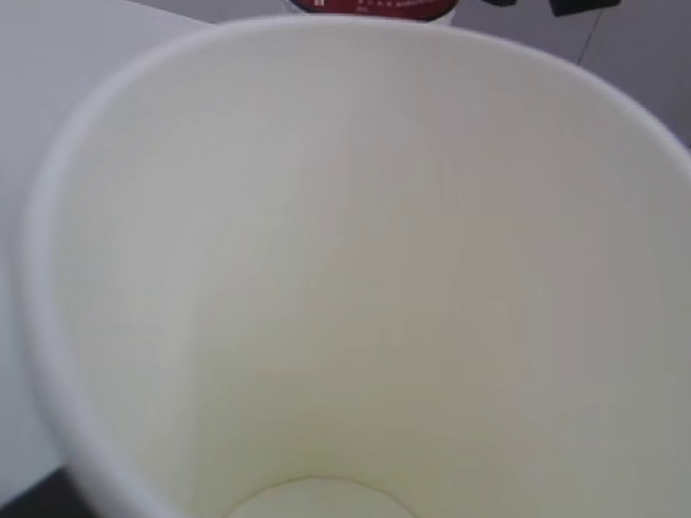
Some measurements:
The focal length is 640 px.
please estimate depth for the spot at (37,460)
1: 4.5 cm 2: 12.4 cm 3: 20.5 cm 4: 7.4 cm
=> 3
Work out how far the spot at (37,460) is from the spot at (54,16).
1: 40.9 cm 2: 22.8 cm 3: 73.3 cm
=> 1
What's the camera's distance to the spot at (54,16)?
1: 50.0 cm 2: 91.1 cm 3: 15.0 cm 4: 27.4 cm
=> 1
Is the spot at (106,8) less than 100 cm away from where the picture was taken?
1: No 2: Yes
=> 2
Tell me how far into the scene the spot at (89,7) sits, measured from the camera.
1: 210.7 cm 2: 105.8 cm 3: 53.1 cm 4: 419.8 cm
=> 3
